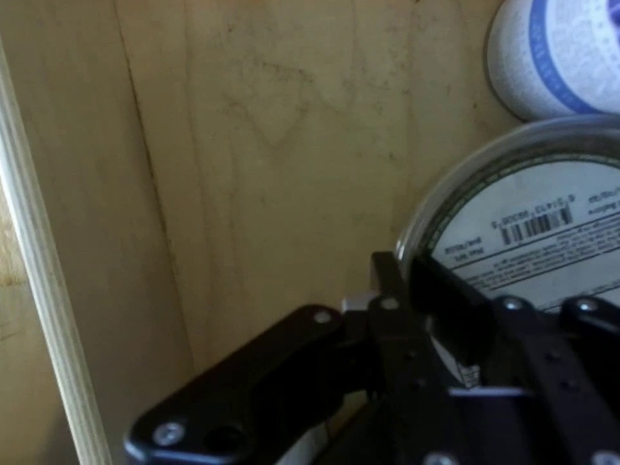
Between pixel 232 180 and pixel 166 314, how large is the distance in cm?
7.3

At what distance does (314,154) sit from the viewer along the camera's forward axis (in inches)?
8.94

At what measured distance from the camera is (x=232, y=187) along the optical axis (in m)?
0.23

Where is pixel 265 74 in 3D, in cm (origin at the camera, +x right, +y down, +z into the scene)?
(-2.1, -7.4, 22.2)

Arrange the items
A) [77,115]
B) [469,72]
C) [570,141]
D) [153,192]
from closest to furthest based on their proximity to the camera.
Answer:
1. [570,141]
2. [77,115]
3. [469,72]
4. [153,192]

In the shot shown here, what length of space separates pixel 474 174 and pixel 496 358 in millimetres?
72

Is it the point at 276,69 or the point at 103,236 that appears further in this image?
the point at 276,69

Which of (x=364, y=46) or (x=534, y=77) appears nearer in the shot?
(x=534, y=77)

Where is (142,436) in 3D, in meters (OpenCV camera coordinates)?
(-0.029, 0.035, 0.081)

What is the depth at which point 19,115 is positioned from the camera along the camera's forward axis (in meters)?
0.15

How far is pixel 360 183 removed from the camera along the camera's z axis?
0.746 feet

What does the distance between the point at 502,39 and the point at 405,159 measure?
0.207 ft

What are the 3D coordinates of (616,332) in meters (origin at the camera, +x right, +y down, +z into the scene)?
(0.073, 0.024, 0.111)

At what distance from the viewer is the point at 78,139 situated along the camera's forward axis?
0.18 meters

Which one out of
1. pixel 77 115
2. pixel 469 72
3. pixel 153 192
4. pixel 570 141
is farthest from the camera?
pixel 153 192

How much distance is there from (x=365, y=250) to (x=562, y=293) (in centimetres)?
9.4

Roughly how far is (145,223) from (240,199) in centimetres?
4.6

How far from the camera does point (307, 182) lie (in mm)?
230

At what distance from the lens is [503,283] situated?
16.1 cm

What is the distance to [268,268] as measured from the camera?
0.789 ft

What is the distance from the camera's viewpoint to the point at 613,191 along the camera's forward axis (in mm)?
153

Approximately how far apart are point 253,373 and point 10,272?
3.068 feet
